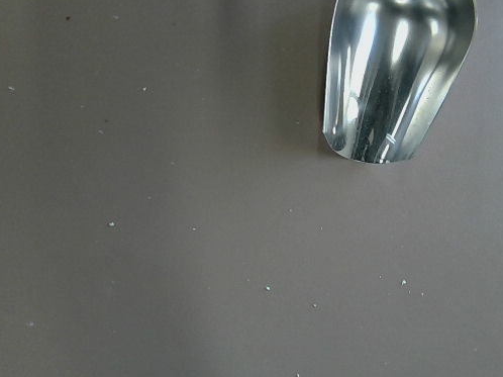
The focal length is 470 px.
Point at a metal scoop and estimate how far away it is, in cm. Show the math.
Position in the image: (396, 57)
Edge pixels: (332, 23), (469, 46)
Apparent size = √((469 - 332)² + (46 - 23)²) = 139 px
Actual size ≈ 10.6 cm
Distance from the camera = focal length × actual size / apparent size = 470 × 10.6 / 139 = 35.8 cm
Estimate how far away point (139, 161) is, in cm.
32.6
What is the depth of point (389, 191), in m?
0.36
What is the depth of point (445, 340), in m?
0.37
